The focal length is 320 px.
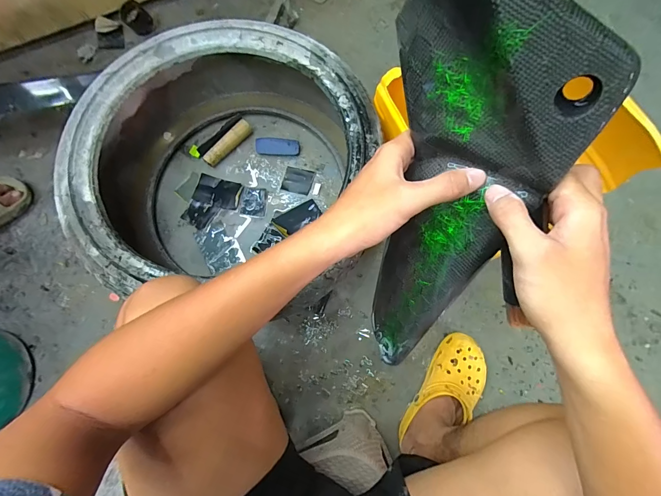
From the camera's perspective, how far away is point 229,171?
812 millimetres

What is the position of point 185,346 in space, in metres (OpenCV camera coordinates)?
(-0.100, 0.068, 0.222)

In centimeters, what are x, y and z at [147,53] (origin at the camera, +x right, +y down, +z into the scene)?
(-34.8, -36.9, 61.4)

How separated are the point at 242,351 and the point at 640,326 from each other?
864 mm

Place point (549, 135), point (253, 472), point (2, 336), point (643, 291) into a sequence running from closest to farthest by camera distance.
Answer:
point (549, 135) → point (253, 472) → point (2, 336) → point (643, 291)

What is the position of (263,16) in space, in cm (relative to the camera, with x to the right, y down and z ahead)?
(-18.9, -65.2, 90.9)

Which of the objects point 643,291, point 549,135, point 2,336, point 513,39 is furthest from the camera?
point 643,291

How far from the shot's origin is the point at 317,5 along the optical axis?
0.93 metres

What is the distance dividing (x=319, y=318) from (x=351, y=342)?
3.47 inches

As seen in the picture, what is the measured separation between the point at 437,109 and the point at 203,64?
0.72 meters

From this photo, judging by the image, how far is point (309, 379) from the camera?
2.287ft

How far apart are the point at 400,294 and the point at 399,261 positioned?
1.49 inches

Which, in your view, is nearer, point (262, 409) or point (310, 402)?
point (262, 409)

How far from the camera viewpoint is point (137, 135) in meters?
0.74

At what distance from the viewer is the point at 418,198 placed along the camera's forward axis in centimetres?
22.3

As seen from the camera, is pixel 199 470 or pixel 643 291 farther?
pixel 643 291

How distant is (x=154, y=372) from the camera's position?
0.719 feet

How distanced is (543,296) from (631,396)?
0.07m

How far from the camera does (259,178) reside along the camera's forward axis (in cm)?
80.0

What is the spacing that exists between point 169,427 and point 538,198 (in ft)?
1.16

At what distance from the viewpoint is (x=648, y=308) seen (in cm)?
72.1

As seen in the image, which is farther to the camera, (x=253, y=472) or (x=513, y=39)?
(x=253, y=472)

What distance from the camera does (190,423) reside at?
11.49 inches
